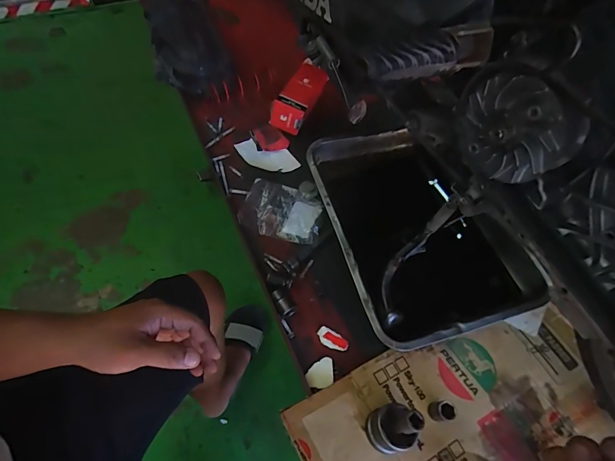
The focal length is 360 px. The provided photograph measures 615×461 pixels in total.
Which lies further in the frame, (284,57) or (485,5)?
(284,57)

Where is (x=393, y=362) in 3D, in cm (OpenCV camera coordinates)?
(12.2, 19.0, 52.7)

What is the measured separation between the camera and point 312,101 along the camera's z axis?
77.3 centimetres

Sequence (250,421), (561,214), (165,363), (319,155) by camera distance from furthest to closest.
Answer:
(250,421) → (319,155) → (561,214) → (165,363)

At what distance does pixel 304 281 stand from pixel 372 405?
0.667 feet

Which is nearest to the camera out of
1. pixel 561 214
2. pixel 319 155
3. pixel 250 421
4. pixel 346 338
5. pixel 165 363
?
pixel 165 363

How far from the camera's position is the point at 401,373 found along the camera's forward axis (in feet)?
1.714

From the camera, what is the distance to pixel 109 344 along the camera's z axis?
0.340m

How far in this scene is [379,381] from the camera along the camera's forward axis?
51.5 cm

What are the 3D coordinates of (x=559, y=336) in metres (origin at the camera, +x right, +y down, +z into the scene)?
(0.378, 0.160, 0.565)

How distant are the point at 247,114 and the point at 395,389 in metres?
0.598

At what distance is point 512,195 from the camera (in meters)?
0.429

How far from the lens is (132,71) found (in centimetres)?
144.7

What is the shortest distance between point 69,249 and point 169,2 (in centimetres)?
76.9

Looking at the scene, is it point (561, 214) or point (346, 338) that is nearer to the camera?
point (561, 214)

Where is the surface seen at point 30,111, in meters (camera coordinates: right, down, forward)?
(-1.148, -0.491, 1.449)

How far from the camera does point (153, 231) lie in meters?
1.180

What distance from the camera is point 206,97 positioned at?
0.754m

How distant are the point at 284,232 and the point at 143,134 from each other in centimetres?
125.0

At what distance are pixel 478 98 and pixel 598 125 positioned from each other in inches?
4.14

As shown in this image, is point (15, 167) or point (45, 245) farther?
point (15, 167)

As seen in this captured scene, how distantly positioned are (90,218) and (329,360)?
1.057 m

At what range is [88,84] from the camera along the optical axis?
1481mm
